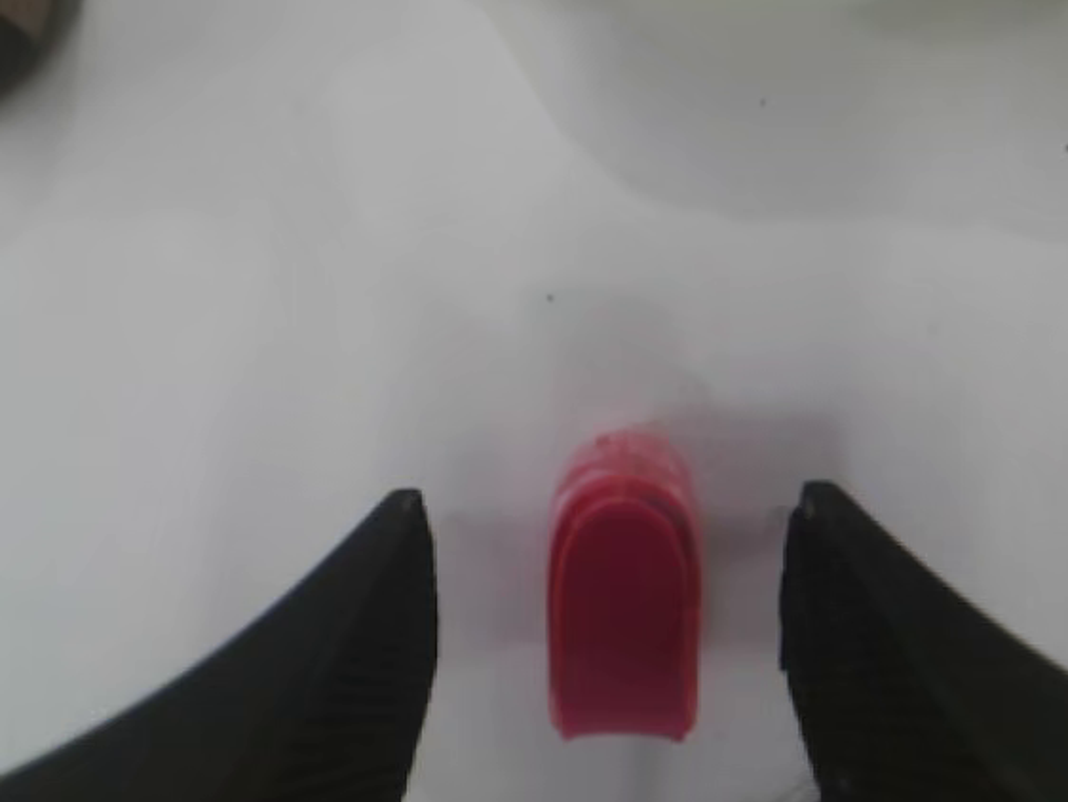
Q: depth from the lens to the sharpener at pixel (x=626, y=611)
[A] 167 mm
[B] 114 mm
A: B
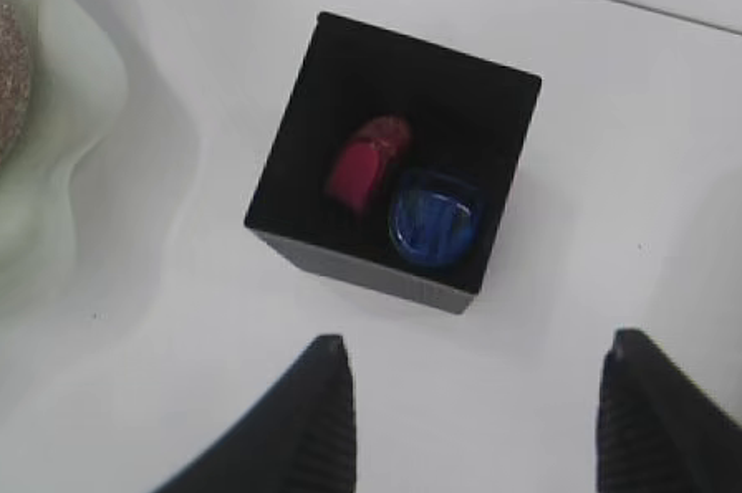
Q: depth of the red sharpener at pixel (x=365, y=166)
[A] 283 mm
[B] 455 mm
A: A
